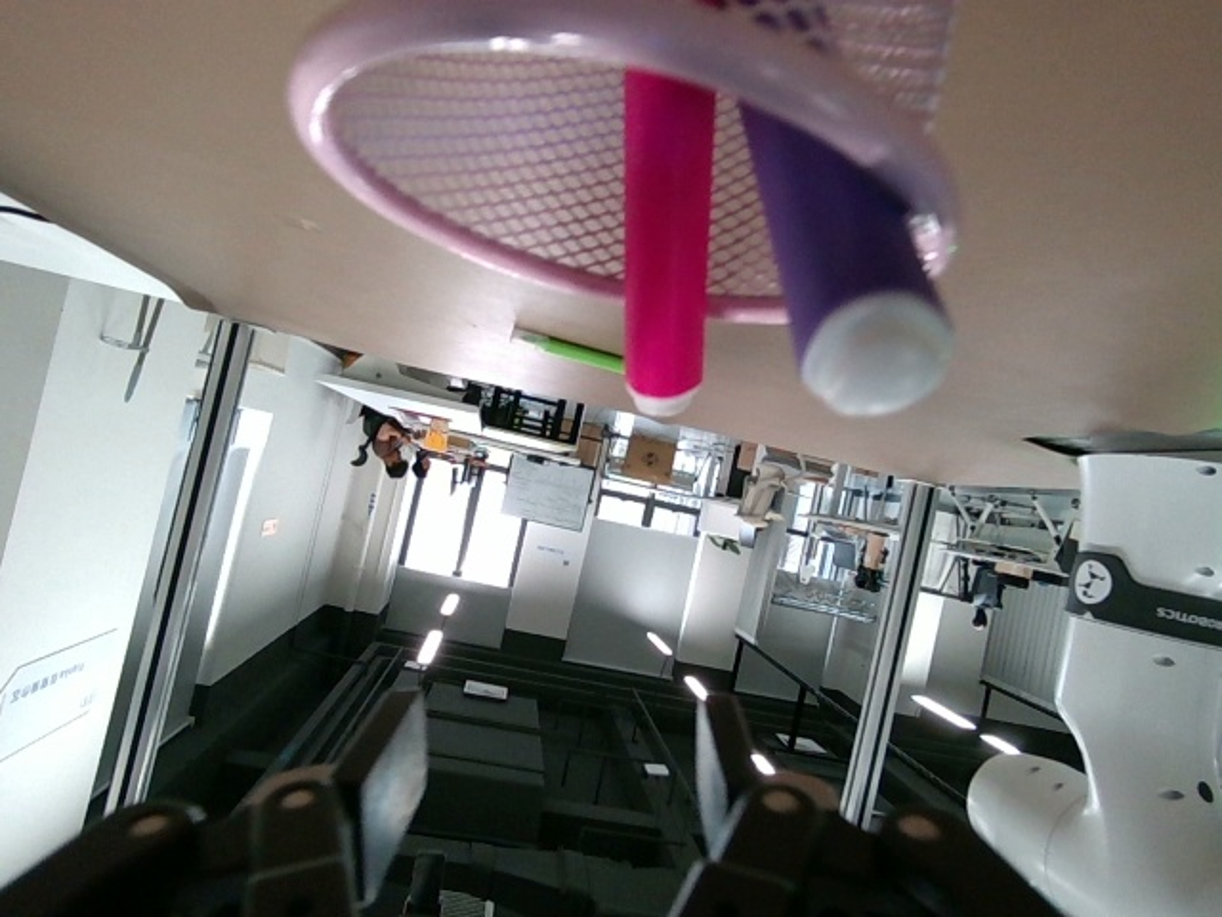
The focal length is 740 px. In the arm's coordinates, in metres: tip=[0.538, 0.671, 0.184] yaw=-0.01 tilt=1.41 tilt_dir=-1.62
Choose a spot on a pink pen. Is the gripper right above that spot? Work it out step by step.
Pink pen: pixel (669, 113)
Where the gripper would land: (654, 324)
Offset right in the picture ≈ -0.006 m (measured parallel to the ground, though from here the point appears right of the landing spot)
Offset up in the picture ≈ 0.023 m
Picture right, in the arm's axes = (cos(yaw), sin(yaw)) = (cos(-0.01), sin(-0.01)) = (1.000, -0.010)
Picture up, in the arm's axes = (-sin(yaw), cos(yaw)) = (0.010, 1.000)
Move = offset right × picture right + offset up × picture up = -0.006 × (1.000, -0.010) + 0.023 × (0.010, 1.000) = (-0.006, 0.023) m
Goal = tip + move = (0.538, 0.671) + (-0.006, 0.023) = (0.532, 0.694) m
Distance to move = √((-0.006)² + 0.023²) = 0.024 m
Lined up (within 0.02 m)? 0.024 ≥ 0.02, so no
